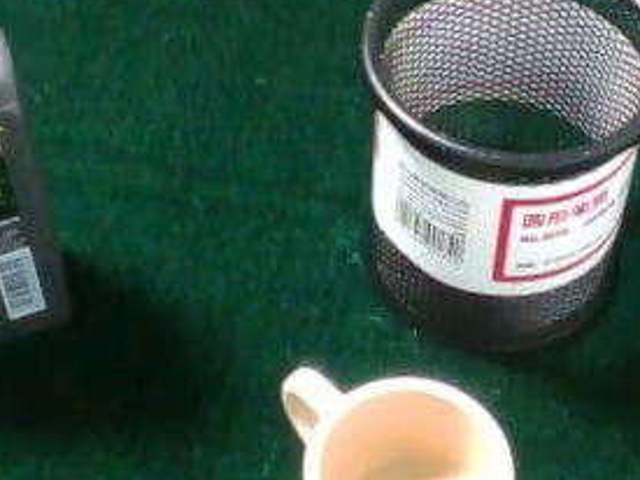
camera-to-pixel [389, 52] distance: 41.8 cm
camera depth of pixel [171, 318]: 45.8 cm
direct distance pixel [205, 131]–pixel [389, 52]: 11.0 cm
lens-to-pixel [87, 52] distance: 53.2 cm
